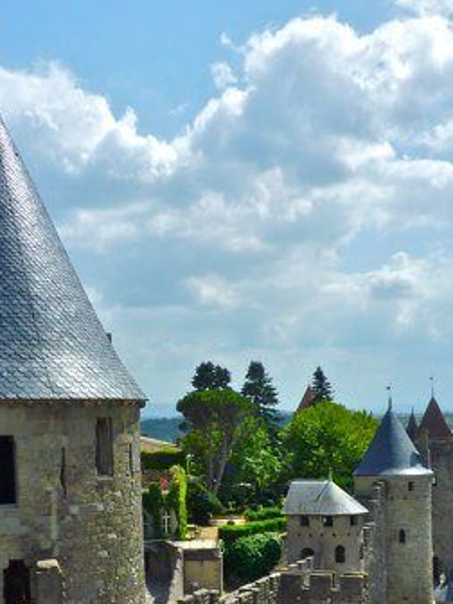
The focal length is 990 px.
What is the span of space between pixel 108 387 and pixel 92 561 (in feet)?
9.10

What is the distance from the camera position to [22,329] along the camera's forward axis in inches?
609

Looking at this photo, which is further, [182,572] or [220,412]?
[220,412]

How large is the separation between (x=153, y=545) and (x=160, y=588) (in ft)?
6.73

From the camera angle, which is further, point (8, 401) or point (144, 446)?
point (144, 446)

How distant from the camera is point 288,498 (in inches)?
1604

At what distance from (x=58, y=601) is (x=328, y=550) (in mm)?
26769

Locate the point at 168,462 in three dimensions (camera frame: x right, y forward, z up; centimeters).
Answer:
(-347, 5826, -957)

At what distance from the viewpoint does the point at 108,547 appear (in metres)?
15.6

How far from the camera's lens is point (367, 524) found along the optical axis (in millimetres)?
43607

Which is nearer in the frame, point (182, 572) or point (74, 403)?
point (74, 403)

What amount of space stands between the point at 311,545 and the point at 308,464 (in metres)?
22.3

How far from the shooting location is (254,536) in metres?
48.6

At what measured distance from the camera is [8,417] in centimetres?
1477

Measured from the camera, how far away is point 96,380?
15.7 m

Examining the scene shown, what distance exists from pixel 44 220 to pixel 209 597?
14.0m

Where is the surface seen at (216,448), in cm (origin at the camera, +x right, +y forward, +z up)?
(-66, 6538, -976)

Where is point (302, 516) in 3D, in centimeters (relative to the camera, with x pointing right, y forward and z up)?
(310, 3989, -873)

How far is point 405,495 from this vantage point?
151 ft

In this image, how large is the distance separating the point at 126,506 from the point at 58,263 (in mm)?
4296

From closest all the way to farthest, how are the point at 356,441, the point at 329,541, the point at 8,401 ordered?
the point at 8,401 → the point at 329,541 → the point at 356,441

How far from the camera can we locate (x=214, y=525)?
5617 cm

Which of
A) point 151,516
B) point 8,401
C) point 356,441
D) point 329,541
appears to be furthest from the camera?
point 356,441
